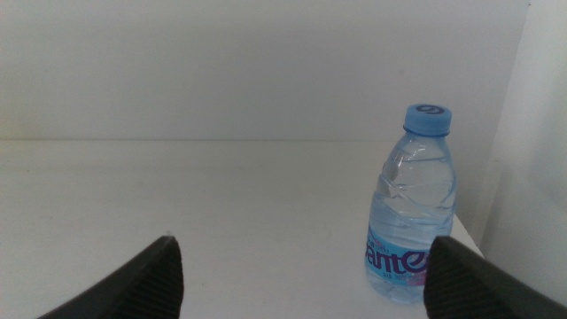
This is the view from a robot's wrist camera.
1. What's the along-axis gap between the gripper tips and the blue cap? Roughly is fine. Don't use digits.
Seventeen centimetres
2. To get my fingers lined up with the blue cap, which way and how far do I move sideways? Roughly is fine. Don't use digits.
Nine centimetres right
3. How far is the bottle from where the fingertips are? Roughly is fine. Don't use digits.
Twenty centimetres
